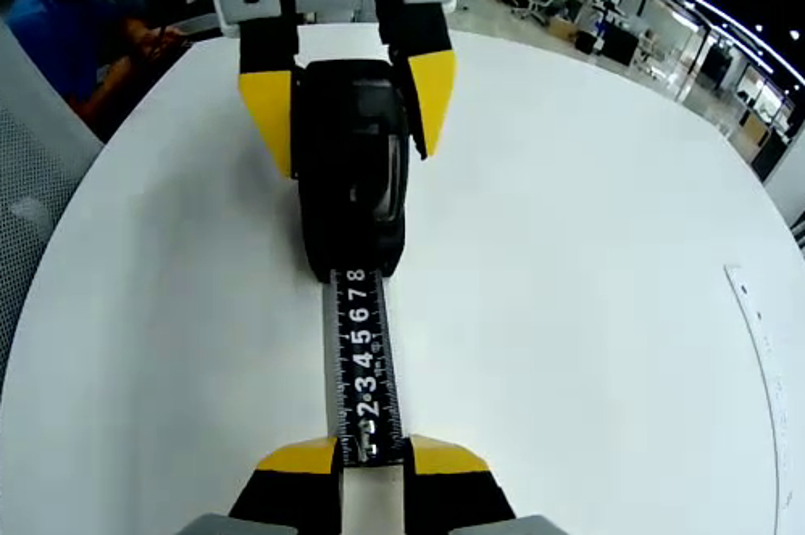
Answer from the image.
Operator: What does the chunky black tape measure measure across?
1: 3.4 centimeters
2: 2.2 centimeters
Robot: 2
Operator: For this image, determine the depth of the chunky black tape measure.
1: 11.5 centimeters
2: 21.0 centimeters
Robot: 1
